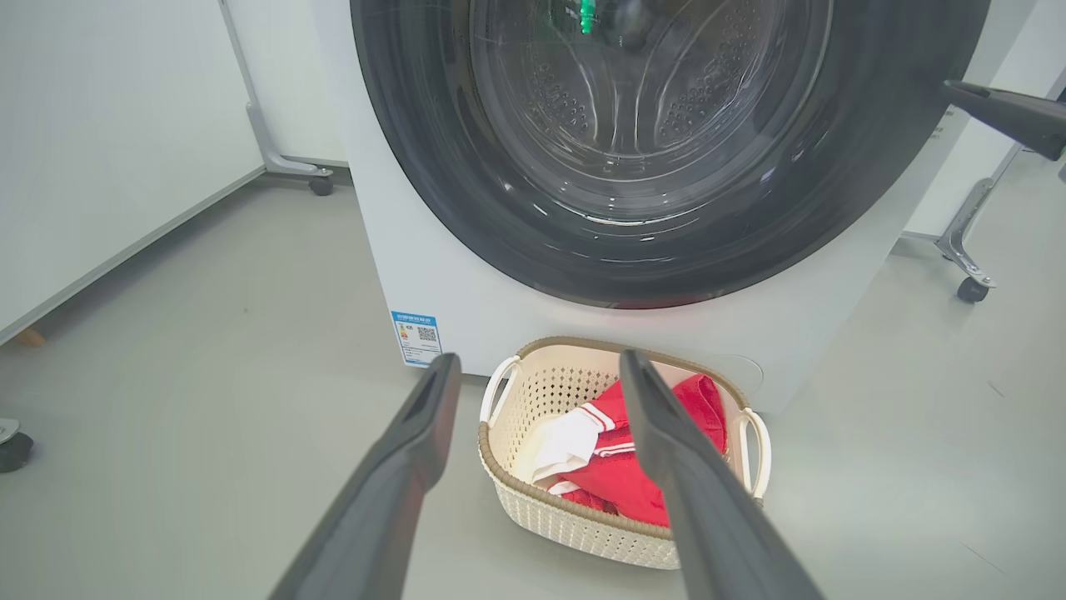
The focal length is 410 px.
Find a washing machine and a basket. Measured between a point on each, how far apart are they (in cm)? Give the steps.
Washing machine: pixel (642, 180), depth ≈ 42.5 cm
Basket: pixel (560, 372), depth ≈ 52.1 cm
Offset across the image ≈ 22.7 cm
Depth offset = 52.1 − 42.5 = 9.6 cm
Straight-line distance = √(offset across the image² + depth offset²) = √(22.7² + 9.6²) = 24.6 cm
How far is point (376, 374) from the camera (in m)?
0.587
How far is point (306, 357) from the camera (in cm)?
58.9
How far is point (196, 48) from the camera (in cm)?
80.7
